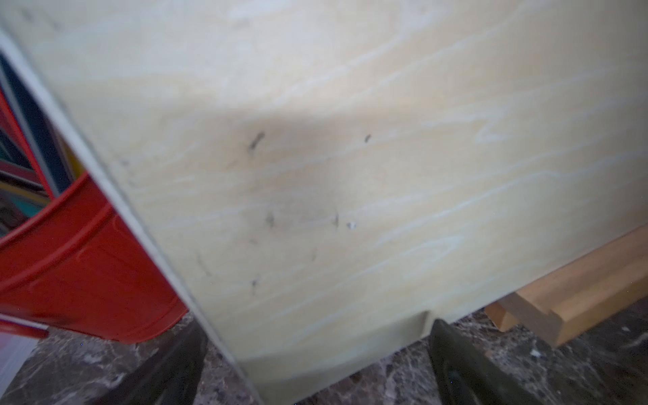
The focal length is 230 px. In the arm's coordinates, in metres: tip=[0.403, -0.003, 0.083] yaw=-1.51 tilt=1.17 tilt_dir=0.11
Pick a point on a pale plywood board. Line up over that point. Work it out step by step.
Pale plywood board: at (493, 178)
Where the gripper would land: (316, 330)
Gap right in the picture ≈ 0.064 m
Gap up in the picture ≈ 0.032 m
Picture right, in the arm's axes = (cos(yaw), sin(yaw)) = (cos(-1.51), sin(-1.51)) = (0.061, -0.998)
Picture up, in the arm's axes = (-sin(yaw), cos(yaw)) = (0.998, 0.061)
Move = gap right × picture right + gap up × picture up = 0.064 × (0.061, -0.998) + 0.032 × (0.998, 0.061) = (0.036, -0.062) m
Target = tip + move = (0.403, -0.003) + (0.036, -0.062) = (0.439, -0.065) m
Length of the move = √(0.036² + (-0.062)²) = 0.072 m
Lined up before moving (within 0.02 m)? 0.072 ≥ 0.02, so no
